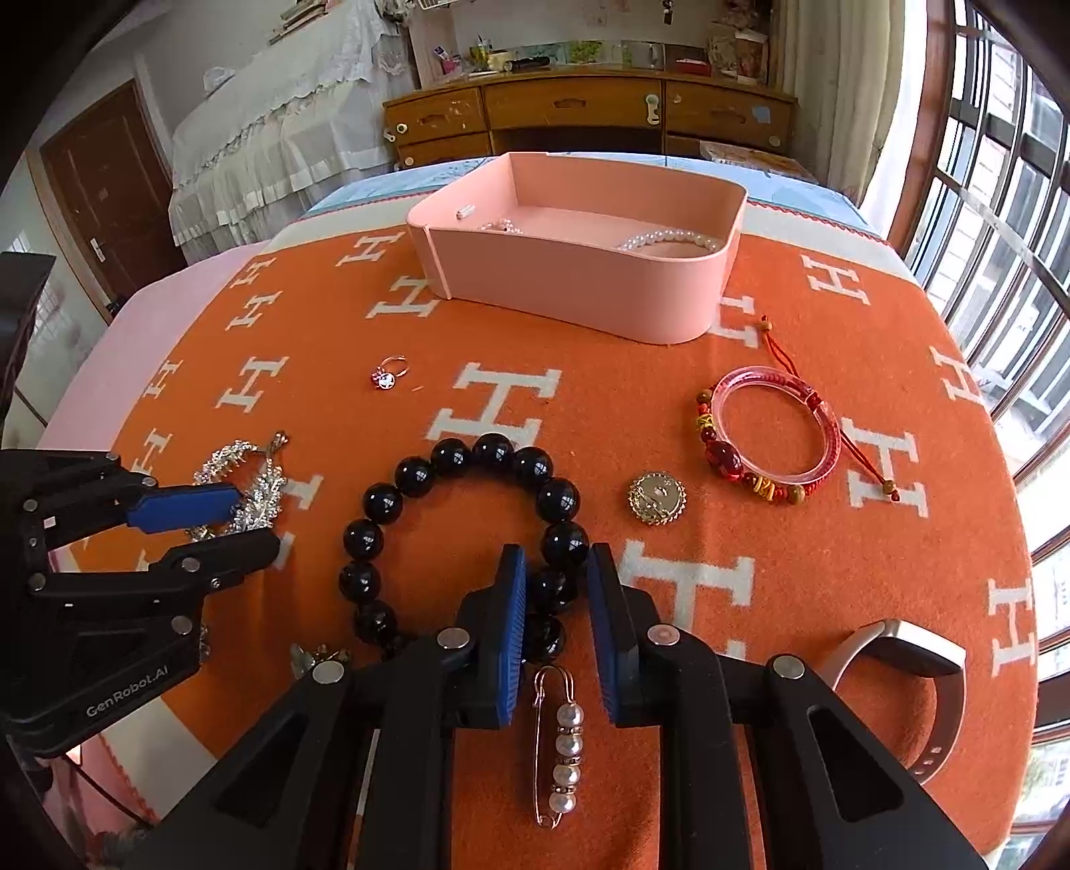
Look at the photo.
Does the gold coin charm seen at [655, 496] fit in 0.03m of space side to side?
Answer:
Yep.
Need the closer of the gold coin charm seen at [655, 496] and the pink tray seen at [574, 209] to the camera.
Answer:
The gold coin charm is closer to the camera.
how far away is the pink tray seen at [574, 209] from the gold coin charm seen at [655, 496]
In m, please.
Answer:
Close to 0.235m.
